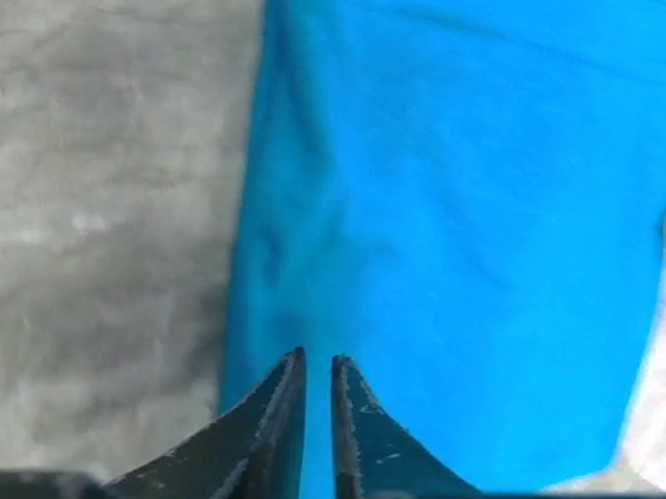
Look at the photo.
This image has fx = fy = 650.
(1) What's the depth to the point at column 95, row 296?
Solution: Its depth is about 14.8 centimetres.
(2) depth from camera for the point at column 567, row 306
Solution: The point at column 567, row 306 sits about 24.4 centimetres away.
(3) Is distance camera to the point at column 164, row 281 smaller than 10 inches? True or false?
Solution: true
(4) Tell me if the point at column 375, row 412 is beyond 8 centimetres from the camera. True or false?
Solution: true
